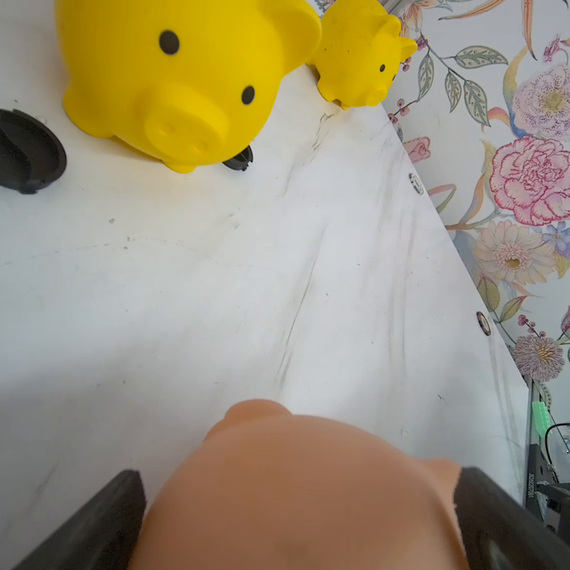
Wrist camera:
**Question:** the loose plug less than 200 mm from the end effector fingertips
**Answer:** yes

